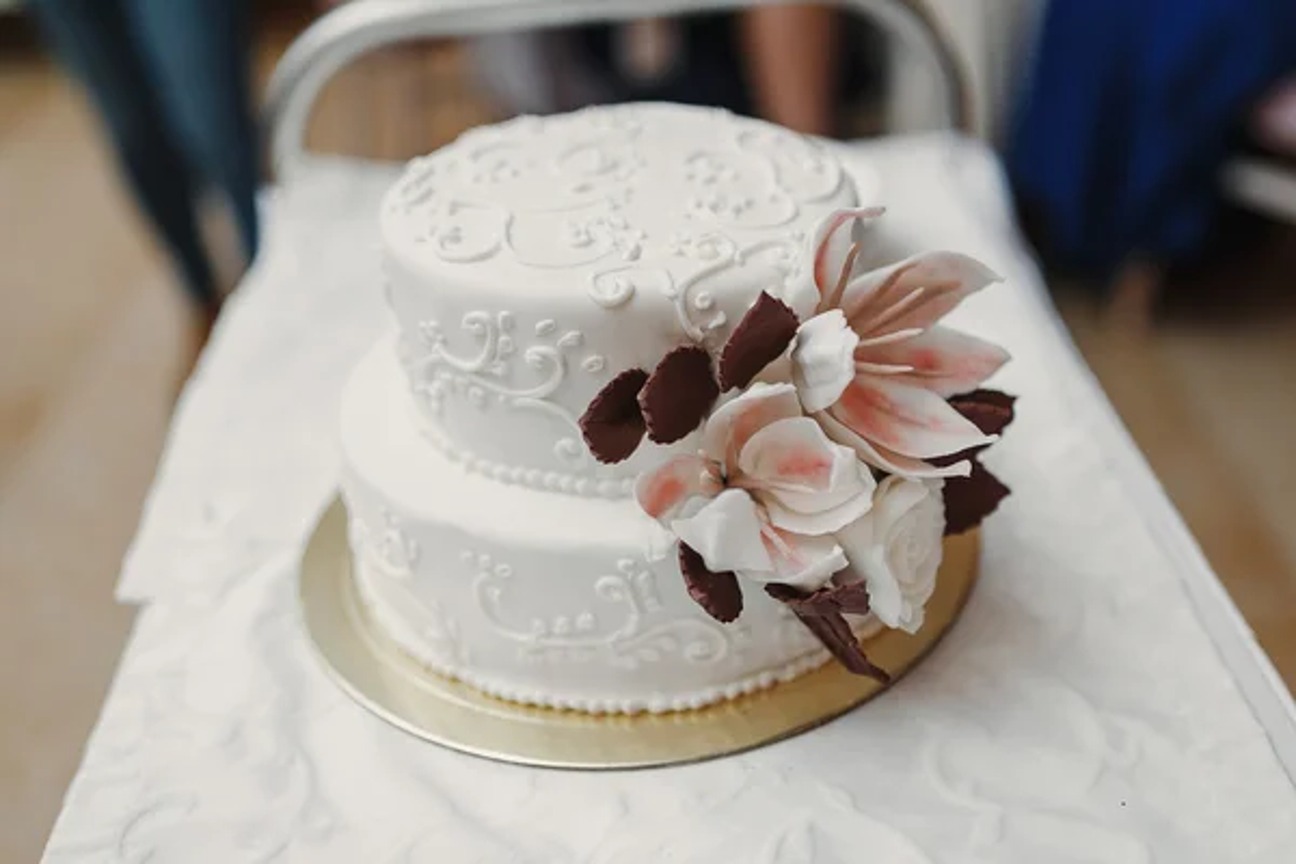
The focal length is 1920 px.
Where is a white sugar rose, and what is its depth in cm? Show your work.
Position in the image: (899, 549)
Endpoints: (893, 625), (906, 478)
Size in pixels = sqrt((906 - 893)^2 + (625 - 478)^2) = 148 px
Physical size: about 5.8 cm
Distance = focal length * physical size / size in pixels = 1920 * 5.8 / 148 = 75.2 cm
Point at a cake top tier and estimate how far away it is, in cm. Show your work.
Position in the image: (610, 199)
Endpoints: (385, 221), (847, 182)
Size in pixels = sqrt((847 - 385)^2 + (221 - 182)^2) = 464 px
Physical size: about 20.1 cm
Distance = focal length * physical size / size in pixels = 1920 * 20.1 / 464 = 83.2 cm
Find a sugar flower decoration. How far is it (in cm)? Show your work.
Position in the image: (891, 353)
Endpoints: (843, 210), (932, 476)
Size in pixels = sqrt((932 - 843)^2 + (476 - 210)^2) = 280 px
Physical size: about 11.1 cm
Distance = focal length * physical size / size in pixels = 1920 * 11.1 / 280 = 76.1 cm
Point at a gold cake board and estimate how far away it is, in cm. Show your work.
Position in the image: (573, 729)
Endpoints: (320, 657), (929, 651)
Size in pixels = sqrt((929 - 320)^2 + (657 - 651)^2) = 609 px
Physical size: about 26.5 cm
Distance = focal length * physical size / size in pixels = 1920 * 26.5 / 609 = 83.5 cm
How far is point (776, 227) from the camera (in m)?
0.81
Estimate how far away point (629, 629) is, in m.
0.81
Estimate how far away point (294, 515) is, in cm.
99.5
